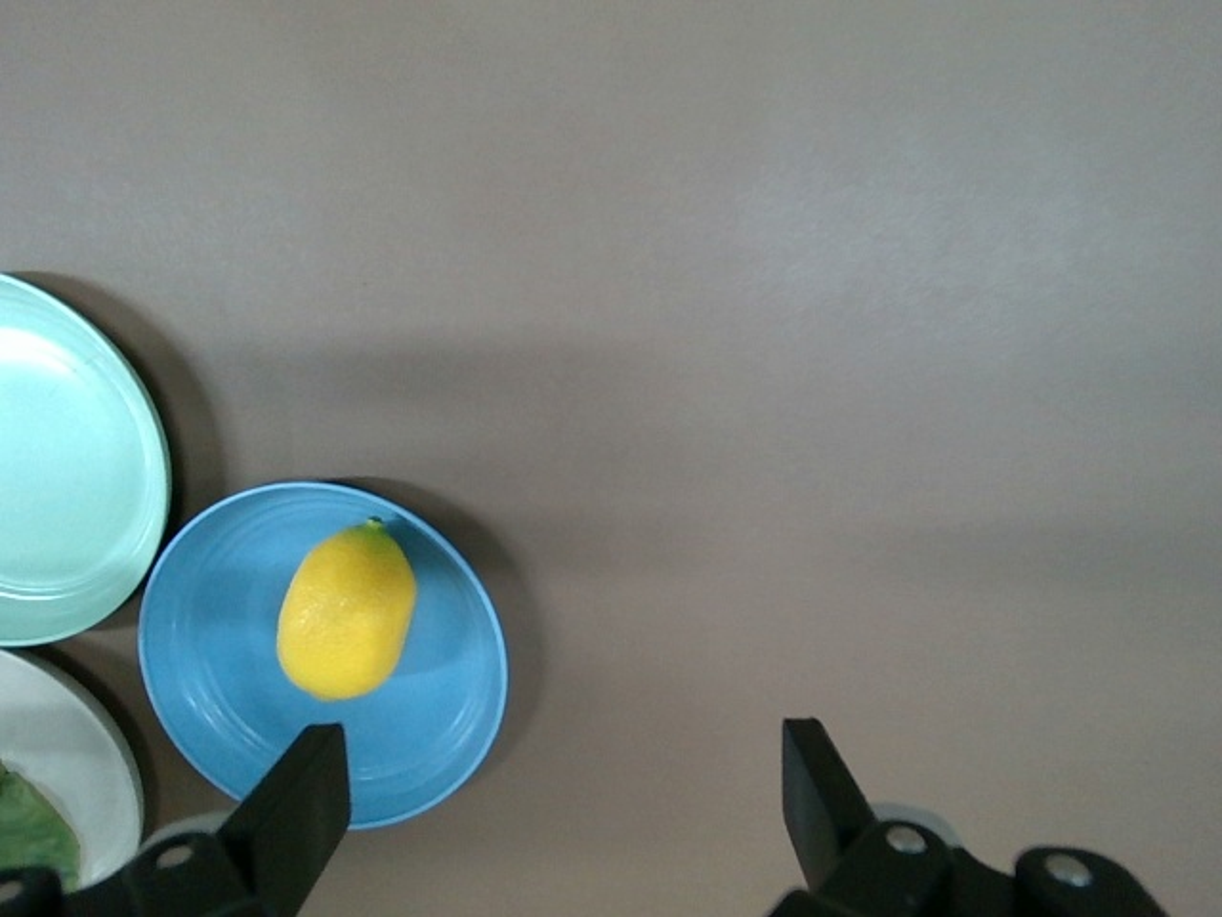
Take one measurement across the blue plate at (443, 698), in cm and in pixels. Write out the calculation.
Actual size ≈ 19.5 cm
Opposite edges: (141, 606), (507, 693)
Size in pixels = √((507 - 141)² + (693 - 606)²) = 376 px
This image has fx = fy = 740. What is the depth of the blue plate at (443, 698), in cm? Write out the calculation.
Distance from the camera = focal length · actual size / size in pixels = 740 · 19.5 / 376 = 38.4 cm
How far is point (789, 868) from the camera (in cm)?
42.7
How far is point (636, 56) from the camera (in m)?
0.34
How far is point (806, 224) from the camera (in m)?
0.36
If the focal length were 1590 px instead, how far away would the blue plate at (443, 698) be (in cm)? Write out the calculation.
Distance from the camera = focal length · actual size / size in pixels = 1590 · 19.5 / 376 = 82.5 cm
